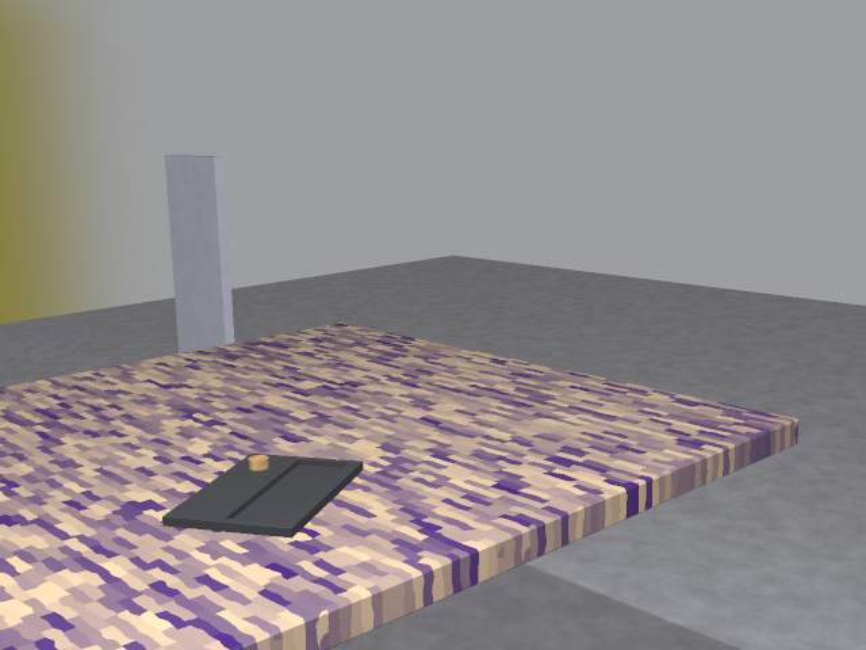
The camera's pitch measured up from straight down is 78°.
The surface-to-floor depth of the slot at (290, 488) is 0.5 centimetres.
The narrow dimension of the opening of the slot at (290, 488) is 5.1 centimetres.
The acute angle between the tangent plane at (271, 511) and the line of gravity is 90°.
